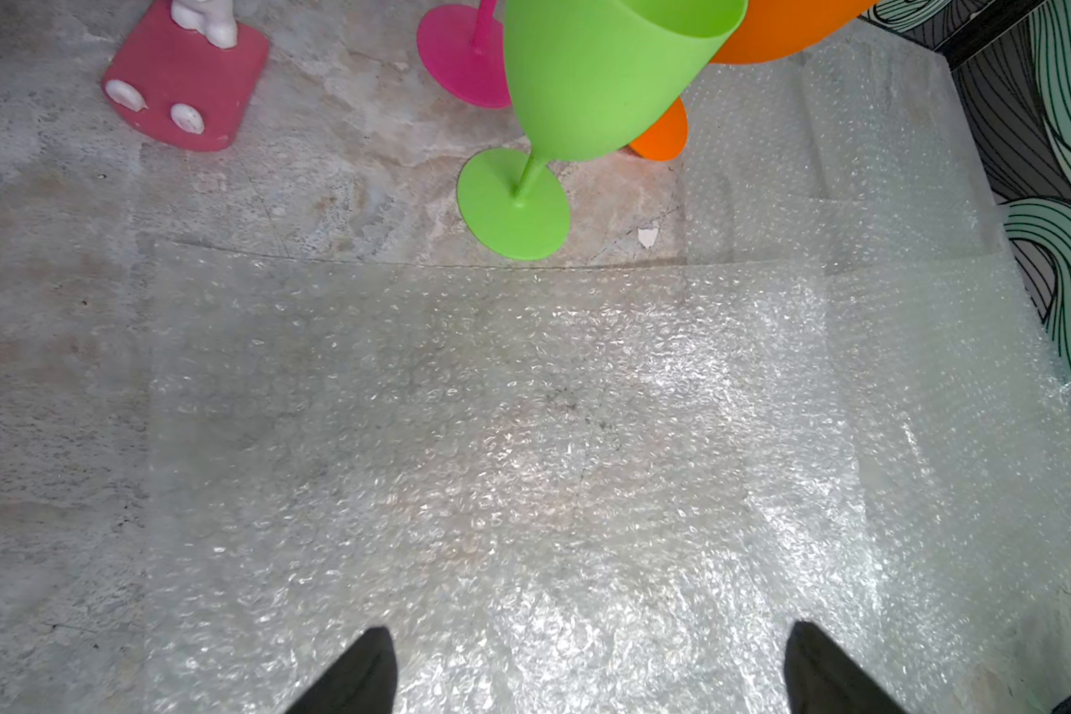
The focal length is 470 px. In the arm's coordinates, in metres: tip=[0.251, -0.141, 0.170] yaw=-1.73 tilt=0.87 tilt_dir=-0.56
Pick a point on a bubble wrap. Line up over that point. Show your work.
Bubble wrap: at (509, 452)
Where the gripper would land: (454, 574)
Gap right in the image: about 0.025 m
Gap up in the image: about 0.058 m
Image right, in the arm's axes = (cos(yaw), sin(yaw)) = (cos(-1.73), sin(-1.73)) = (-0.159, -0.987)
Image up, in the arm's axes = (-sin(yaw), cos(yaw)) = (0.987, -0.159)
Move = gap right * image right + gap up * image up = 0.025 * (-0.159, -0.987) + 0.058 * (0.987, -0.159) = (0.053, -0.034) m
Goal = tip + move = (0.251, -0.141) + (0.053, -0.034) = (0.304, -0.175) m
Length of the move = sqrt(0.053^2 + (-0.034)^2) = 0.063 m
Lined up before the move (within 0.02 m)? 0.063 >= 0.02, so no
